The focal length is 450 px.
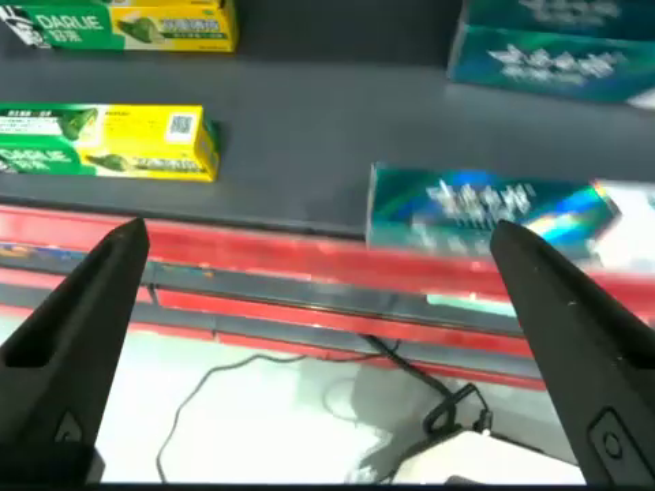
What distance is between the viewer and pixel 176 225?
0.306 meters

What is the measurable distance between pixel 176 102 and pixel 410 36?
0.594 feet

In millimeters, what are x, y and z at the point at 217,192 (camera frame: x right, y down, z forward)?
(-77, -37, 310)

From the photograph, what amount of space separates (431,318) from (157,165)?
0.476 m

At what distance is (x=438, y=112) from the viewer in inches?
12.62

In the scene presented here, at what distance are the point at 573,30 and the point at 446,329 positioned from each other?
0.459 m

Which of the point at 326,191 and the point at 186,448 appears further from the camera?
the point at 186,448

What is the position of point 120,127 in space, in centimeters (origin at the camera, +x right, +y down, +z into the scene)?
(-13.3, -7.6, 27.8)

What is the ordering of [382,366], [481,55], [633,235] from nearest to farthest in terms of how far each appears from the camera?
[633,235]
[481,55]
[382,366]

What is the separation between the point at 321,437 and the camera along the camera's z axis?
1.166 m

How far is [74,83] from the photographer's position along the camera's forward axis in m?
0.342

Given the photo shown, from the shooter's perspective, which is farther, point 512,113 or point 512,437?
point 512,437

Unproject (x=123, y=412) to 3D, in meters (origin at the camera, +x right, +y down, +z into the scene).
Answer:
(-0.566, 0.466, 1.189)

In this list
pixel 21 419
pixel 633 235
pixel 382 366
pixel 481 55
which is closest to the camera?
pixel 21 419

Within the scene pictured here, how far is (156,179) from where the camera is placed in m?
0.315

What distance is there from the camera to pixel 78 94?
1.112 feet

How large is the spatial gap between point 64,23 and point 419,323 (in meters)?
0.550

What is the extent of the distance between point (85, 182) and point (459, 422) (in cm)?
110.6

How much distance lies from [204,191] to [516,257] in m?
0.238

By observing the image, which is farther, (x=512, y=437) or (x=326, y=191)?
(x=512, y=437)

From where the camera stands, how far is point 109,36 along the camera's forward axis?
334 millimetres

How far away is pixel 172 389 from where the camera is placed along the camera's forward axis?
1.186 metres

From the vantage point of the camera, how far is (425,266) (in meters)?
0.297
